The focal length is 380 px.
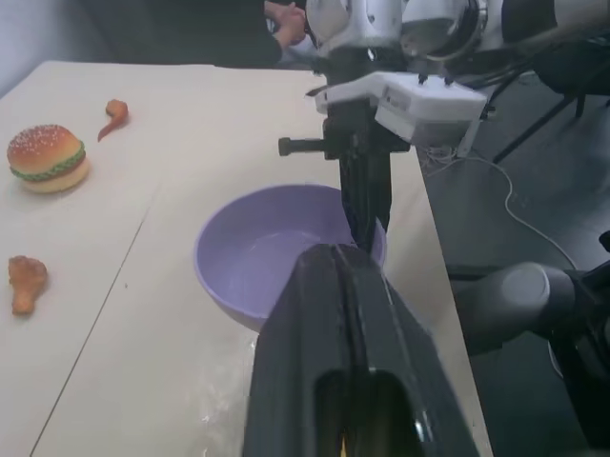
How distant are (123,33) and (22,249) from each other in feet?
2.282

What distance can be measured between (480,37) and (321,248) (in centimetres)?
29.6

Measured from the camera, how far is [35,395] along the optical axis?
1.086ft

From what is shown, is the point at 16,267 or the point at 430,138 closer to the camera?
the point at 430,138

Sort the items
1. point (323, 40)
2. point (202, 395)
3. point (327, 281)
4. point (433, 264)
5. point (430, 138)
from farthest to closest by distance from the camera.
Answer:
point (433, 264) > point (202, 395) > point (323, 40) > point (430, 138) > point (327, 281)

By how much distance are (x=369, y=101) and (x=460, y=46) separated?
0.136 meters

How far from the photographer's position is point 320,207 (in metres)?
0.278

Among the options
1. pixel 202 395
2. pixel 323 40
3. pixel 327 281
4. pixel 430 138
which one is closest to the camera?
pixel 327 281

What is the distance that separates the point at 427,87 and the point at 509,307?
0.414 m

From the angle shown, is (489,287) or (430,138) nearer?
(430,138)

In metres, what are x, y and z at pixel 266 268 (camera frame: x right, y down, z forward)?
(-0.027, 0.027, 0.260)

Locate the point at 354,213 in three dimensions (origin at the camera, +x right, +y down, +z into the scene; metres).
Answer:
(0.033, -0.011, 0.254)

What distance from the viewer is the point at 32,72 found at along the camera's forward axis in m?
0.782

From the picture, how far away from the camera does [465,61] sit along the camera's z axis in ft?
1.024

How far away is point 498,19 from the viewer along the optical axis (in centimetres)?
28.8

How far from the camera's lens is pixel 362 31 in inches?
9.14

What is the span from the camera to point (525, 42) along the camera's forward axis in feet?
0.955

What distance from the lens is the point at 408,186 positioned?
51.9cm

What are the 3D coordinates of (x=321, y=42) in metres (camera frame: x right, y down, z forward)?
(0.011, -0.129, 0.258)

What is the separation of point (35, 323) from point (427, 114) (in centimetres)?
41.5

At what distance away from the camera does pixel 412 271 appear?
425 millimetres

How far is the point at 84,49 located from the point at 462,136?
959 millimetres

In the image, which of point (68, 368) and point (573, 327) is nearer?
point (68, 368)
